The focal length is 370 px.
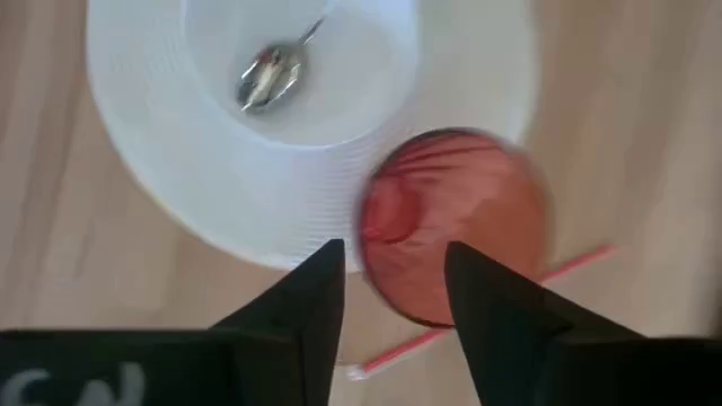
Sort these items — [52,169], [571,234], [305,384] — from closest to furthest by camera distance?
[305,384], [52,169], [571,234]

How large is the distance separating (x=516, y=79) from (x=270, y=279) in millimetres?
293

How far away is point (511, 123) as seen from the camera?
0.346m

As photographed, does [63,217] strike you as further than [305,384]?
Yes

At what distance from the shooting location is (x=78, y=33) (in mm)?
296

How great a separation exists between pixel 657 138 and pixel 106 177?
517 mm

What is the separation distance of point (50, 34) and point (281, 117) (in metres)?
0.195

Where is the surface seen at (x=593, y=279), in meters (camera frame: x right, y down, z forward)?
(0.231, 0.076, 0.359)

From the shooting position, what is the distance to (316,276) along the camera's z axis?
3.13 inches

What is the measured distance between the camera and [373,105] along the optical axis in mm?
327

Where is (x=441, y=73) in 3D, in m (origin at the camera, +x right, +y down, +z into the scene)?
(0.075, -0.118, 0.336)

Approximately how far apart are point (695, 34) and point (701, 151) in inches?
4.75

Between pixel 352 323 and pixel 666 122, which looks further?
pixel 666 122

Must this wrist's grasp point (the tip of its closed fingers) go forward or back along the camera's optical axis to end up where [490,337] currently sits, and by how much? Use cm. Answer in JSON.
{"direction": "back", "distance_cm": 3.2}

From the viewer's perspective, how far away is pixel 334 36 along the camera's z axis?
1.057 ft

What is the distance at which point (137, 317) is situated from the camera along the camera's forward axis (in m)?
0.302

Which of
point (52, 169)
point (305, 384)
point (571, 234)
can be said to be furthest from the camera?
point (571, 234)

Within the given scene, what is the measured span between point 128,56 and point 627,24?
468 millimetres

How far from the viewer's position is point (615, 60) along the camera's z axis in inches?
14.26

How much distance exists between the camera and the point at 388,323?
1.087 ft

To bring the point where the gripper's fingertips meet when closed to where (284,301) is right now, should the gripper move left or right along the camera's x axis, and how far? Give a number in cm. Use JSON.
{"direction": "left", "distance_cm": 2.5}

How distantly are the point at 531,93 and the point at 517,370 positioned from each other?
0.342 meters

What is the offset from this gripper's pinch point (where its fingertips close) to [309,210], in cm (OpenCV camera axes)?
(-5.4, -1.2, 21.1)

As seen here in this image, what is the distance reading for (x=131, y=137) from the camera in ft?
0.984

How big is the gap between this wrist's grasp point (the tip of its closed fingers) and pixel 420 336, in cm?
25.3

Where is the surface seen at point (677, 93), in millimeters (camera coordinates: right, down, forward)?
(326, -112, 372)

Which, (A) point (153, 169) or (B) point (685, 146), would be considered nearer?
(A) point (153, 169)
